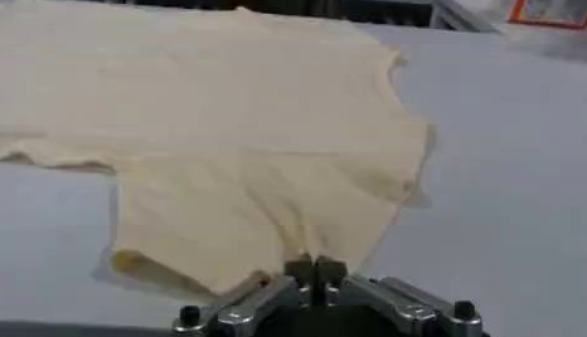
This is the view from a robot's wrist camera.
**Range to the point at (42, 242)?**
approx. 9.2 in

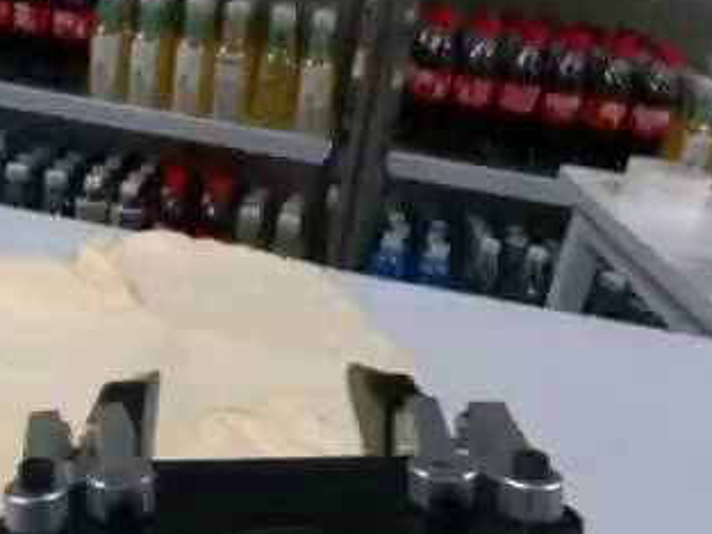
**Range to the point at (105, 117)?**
approx. 48.4 in

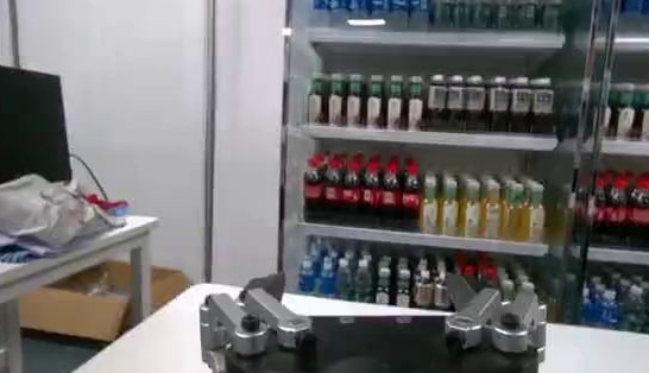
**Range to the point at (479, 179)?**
approx. 56.6 in

